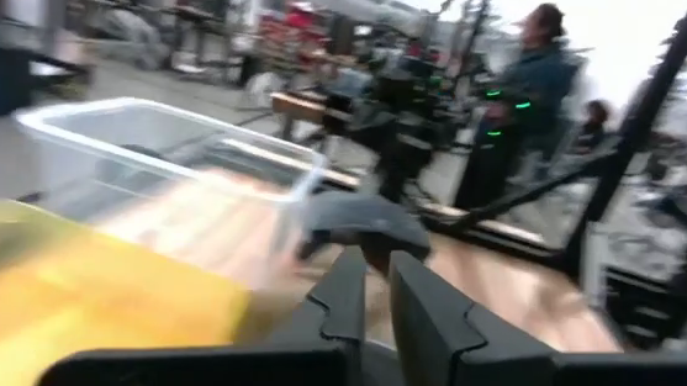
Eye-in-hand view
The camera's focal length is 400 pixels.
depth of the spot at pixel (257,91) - 162.5 inches.
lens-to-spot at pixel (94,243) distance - 14.7 inches.
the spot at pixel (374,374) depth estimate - 12.0 inches.
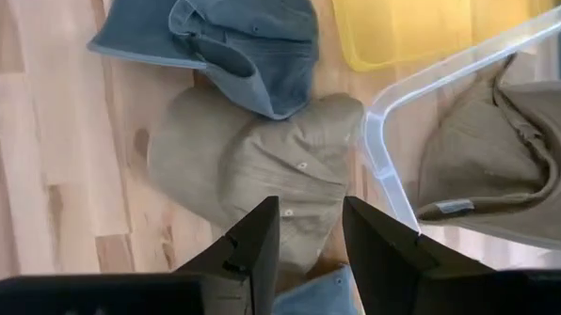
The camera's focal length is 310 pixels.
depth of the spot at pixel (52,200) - 13.6 inches.
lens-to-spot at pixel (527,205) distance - 10.7 inches.
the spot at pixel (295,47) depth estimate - 12.1 inches.
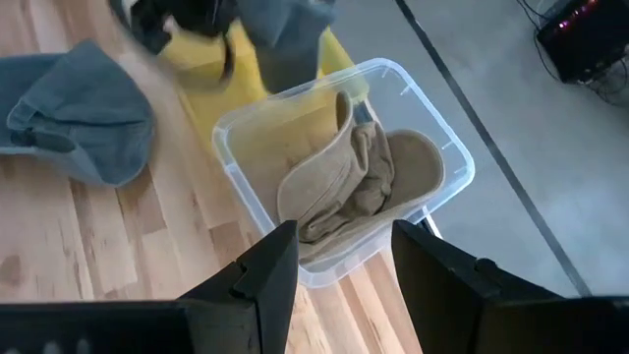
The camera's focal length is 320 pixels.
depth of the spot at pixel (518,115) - 78.2 inches.
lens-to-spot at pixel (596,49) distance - 82.1 inches.
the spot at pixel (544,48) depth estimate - 93.6 inches.
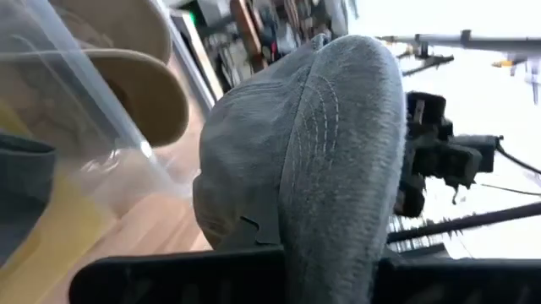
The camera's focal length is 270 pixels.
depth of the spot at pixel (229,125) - 5.4 inches.
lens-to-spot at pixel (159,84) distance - 10.8 inches.
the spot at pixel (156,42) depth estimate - 13.8 inches.
